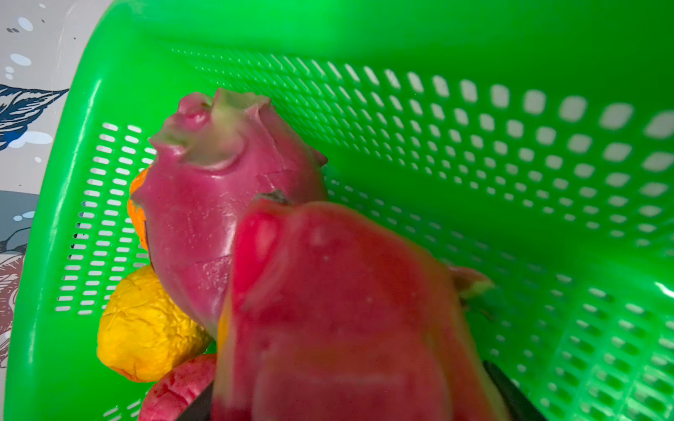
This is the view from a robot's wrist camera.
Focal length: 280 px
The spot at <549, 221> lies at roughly eleven centimetres from the camera.
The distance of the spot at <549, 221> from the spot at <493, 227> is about two centimetres.
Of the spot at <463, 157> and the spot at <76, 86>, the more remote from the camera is the spot at <76, 86>.
